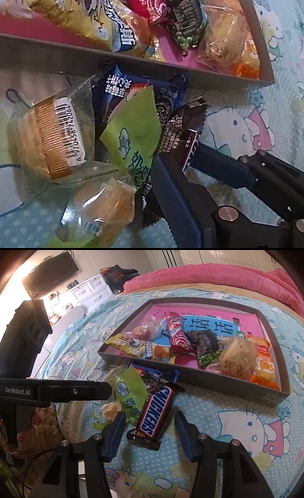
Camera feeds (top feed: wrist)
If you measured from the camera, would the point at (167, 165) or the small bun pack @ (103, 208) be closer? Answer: It's the point at (167, 165).
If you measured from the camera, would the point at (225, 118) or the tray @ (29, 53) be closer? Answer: It's the tray @ (29, 53).
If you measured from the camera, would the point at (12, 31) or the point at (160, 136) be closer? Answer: It's the point at (12, 31).
